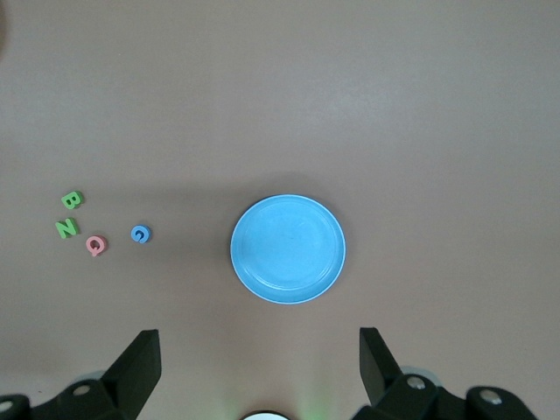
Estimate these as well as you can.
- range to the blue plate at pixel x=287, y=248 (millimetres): 603
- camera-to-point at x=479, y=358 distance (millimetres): 647
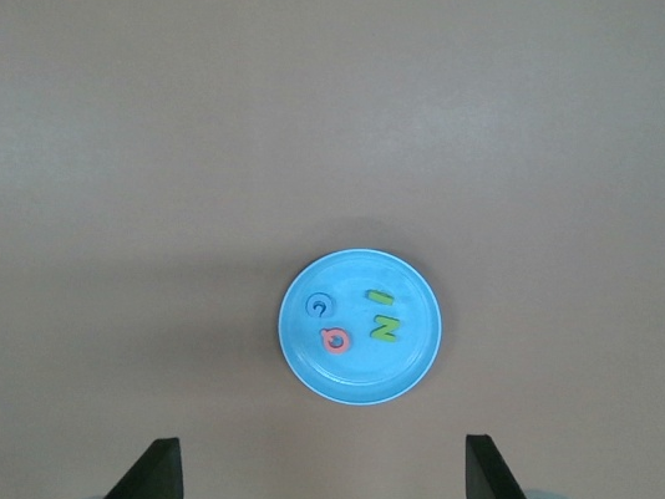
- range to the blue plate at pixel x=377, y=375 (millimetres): 609
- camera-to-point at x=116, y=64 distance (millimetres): 585
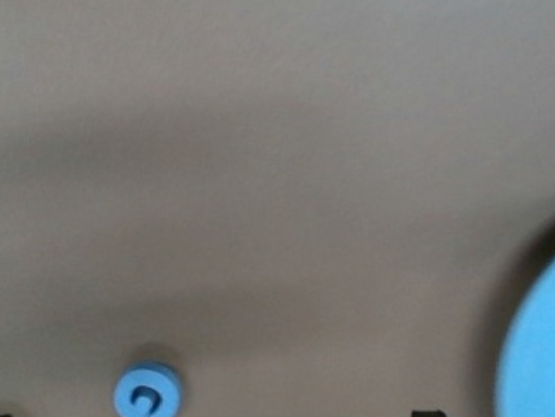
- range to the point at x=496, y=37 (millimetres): 296
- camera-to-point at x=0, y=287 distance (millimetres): 325
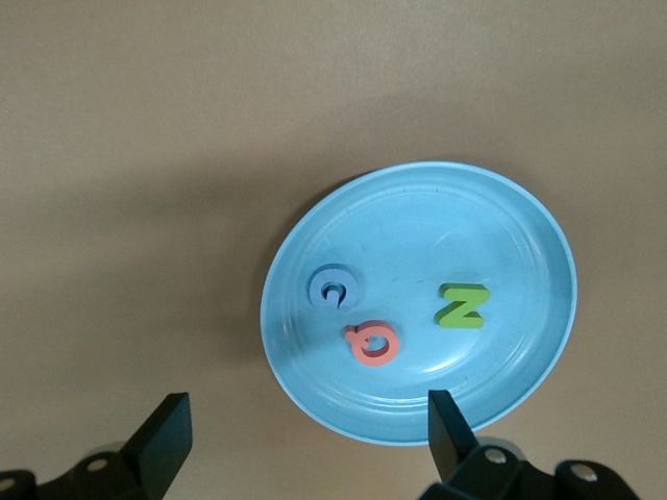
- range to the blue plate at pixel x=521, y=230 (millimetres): 249
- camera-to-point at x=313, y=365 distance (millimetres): 275
